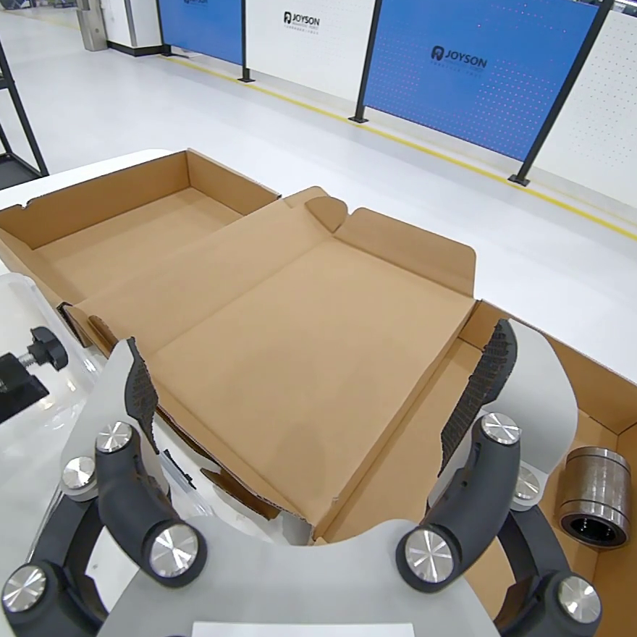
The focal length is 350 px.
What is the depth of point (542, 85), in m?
2.03
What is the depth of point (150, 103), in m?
2.79
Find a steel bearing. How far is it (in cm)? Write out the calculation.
Position in the image: (596, 497)
Edges: (590, 546), (598, 447)
Size in the image = √((598 - 590)² + (546 - 447)²) = 99 px
Actual size ≈ 8.3 cm
Depth = focal length · actual size / size in the image = 350 · 8.3 / 99 = 29.3 cm
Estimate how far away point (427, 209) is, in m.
2.00
